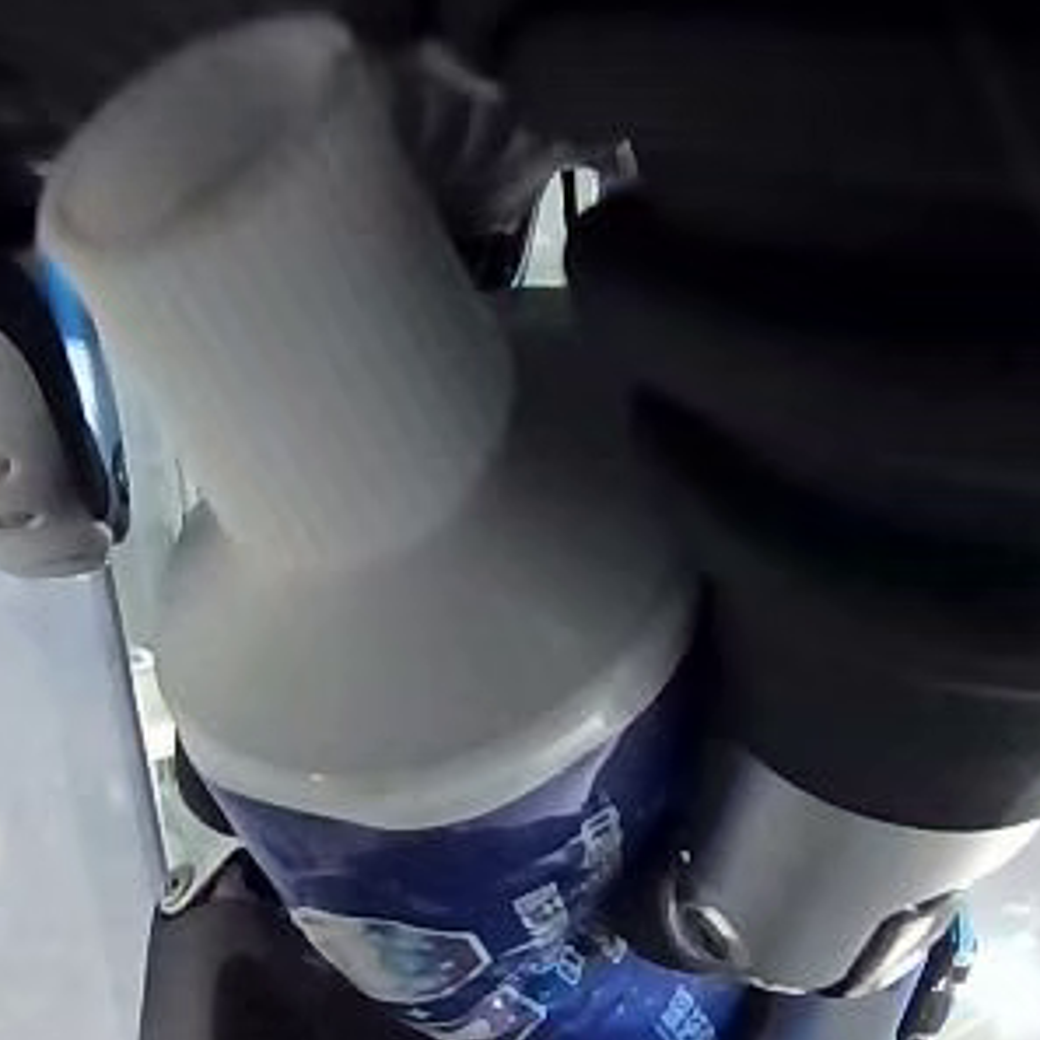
The real-world width of the white ribbed cap near column 243, row 225 is close to 2.3 cm.
The photo places the white ribbed cap near column 243, row 225 at a depth of 6.6 cm.
